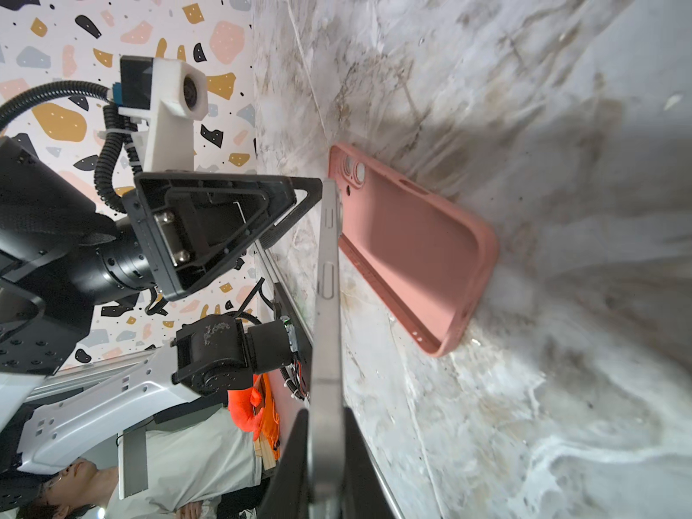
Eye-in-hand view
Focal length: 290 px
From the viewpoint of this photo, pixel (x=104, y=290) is 21 cm away.
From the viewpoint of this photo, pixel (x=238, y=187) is 16 cm away.
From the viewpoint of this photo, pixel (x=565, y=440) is 11 cm away.
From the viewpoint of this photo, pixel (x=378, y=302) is 22 cm away.
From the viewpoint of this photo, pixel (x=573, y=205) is 10 cm away.
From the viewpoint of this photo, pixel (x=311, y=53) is 26 cm away.
